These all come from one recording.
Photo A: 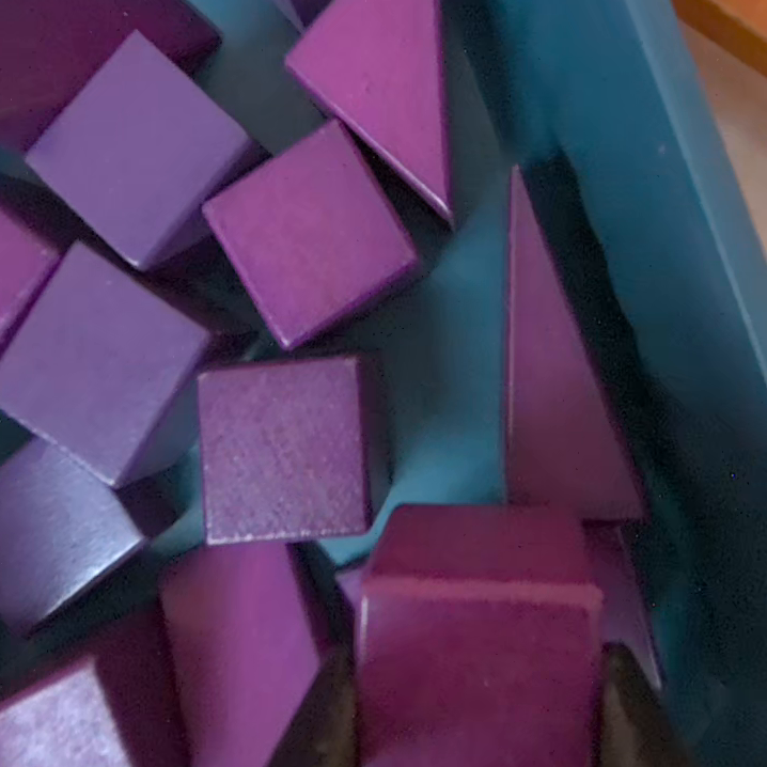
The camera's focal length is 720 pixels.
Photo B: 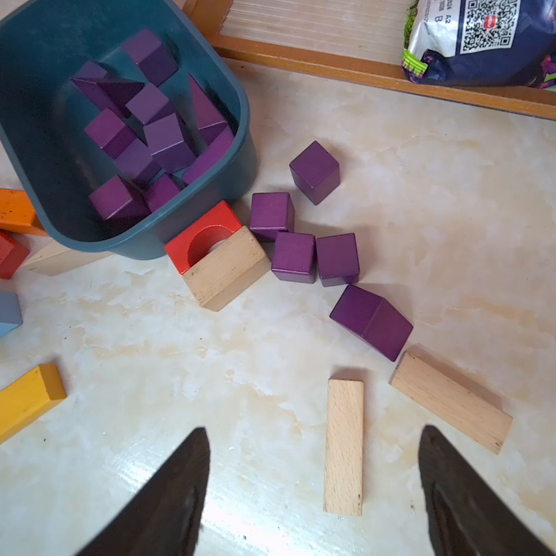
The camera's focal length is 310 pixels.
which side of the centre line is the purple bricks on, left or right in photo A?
left
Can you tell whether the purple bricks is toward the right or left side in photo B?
right
